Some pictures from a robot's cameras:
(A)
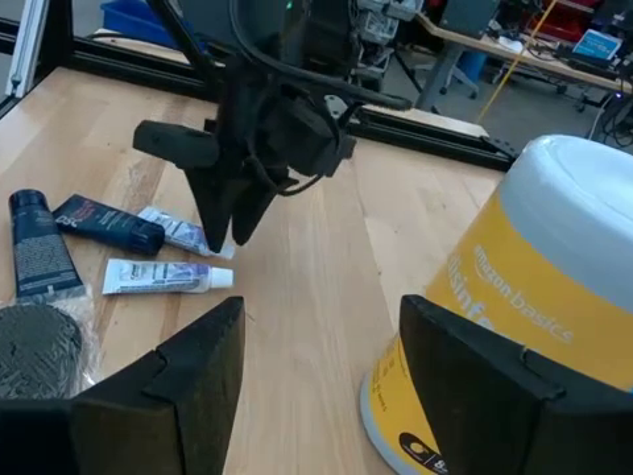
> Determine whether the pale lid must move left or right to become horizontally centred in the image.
right
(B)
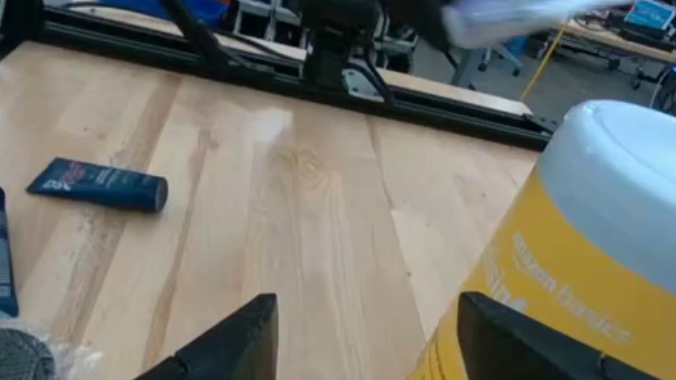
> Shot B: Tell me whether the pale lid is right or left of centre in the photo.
right
